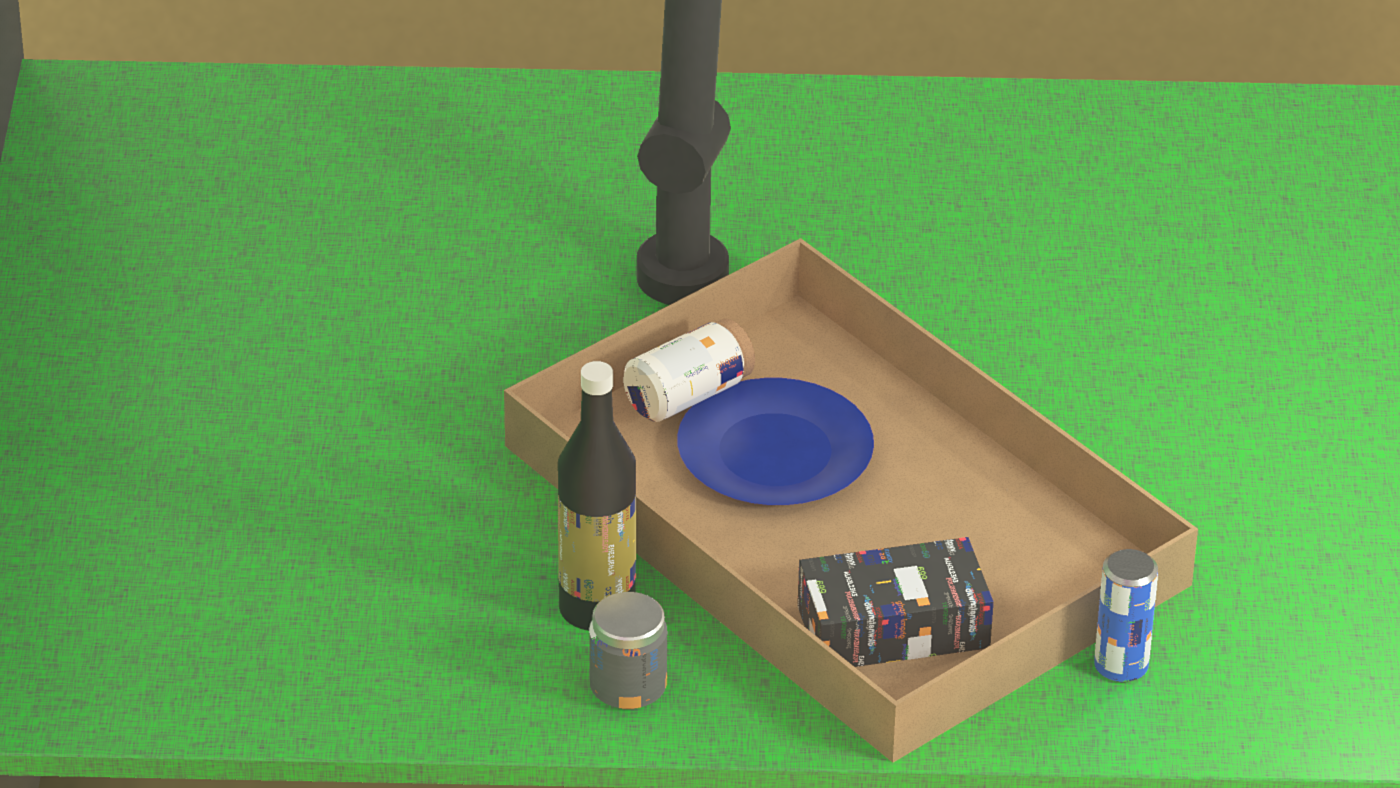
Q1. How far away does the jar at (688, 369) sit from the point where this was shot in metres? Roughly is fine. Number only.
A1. 4.8

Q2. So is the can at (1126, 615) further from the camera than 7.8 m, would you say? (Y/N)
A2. N

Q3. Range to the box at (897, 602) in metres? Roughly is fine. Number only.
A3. 4.6

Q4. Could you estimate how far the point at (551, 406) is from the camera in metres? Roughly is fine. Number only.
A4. 4.9

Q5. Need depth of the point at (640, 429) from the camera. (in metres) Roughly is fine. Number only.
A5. 4.9

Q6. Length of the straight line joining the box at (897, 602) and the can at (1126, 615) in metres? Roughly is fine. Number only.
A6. 0.2

